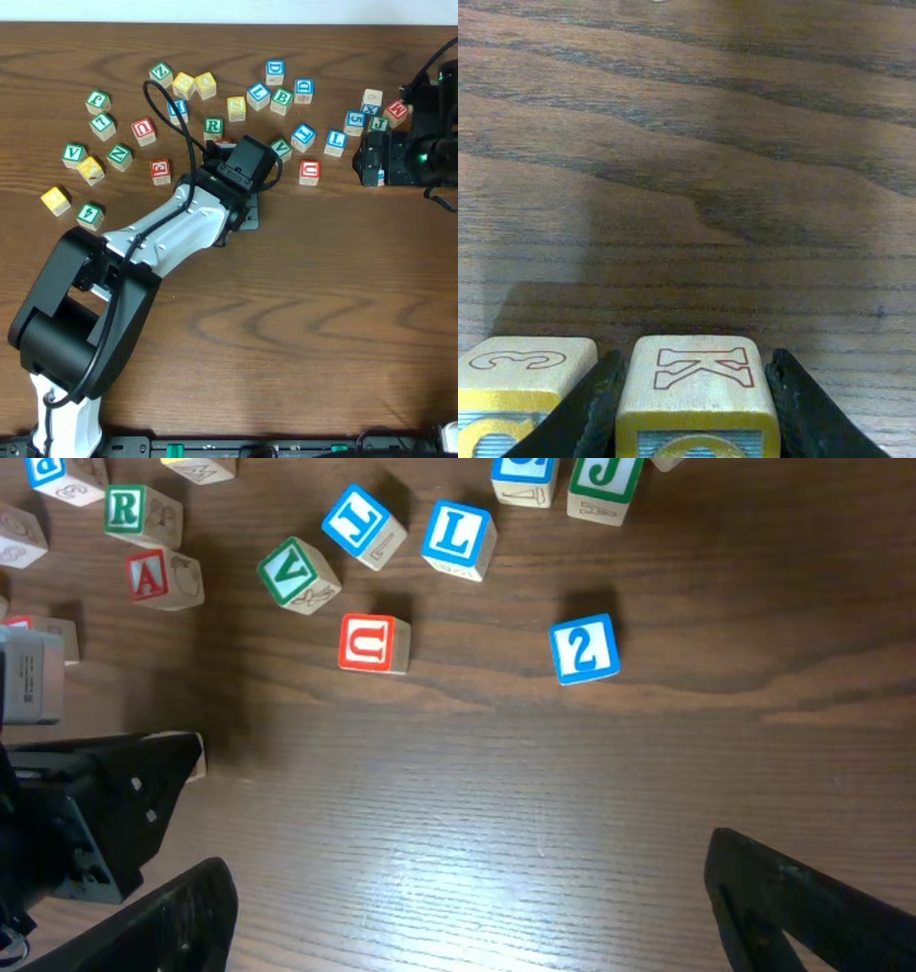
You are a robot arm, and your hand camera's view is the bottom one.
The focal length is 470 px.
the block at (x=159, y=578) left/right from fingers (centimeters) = left: 18
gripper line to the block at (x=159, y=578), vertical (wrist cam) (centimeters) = up: 3
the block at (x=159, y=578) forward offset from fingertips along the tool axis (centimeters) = 21
